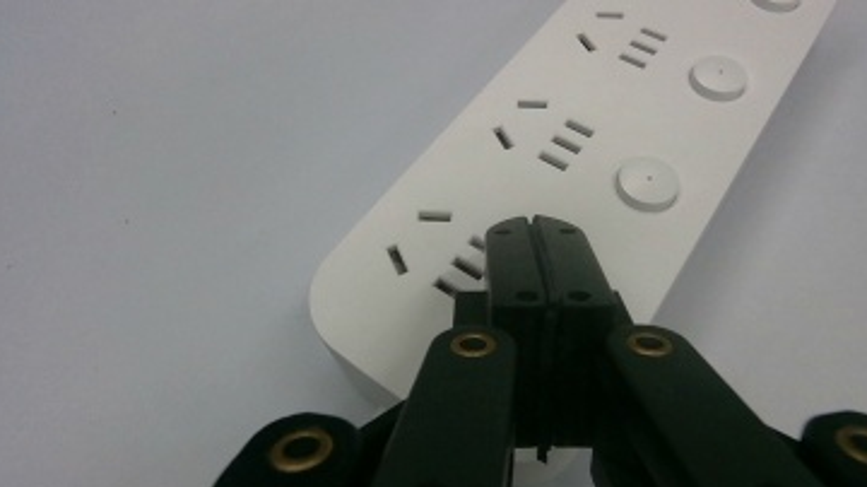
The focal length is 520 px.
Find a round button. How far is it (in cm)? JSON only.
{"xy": [646, 177], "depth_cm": 12.3}
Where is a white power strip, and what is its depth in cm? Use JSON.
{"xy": [603, 136], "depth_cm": 13.2}
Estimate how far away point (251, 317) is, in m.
0.147
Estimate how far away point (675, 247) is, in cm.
11.7
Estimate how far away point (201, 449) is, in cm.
13.1
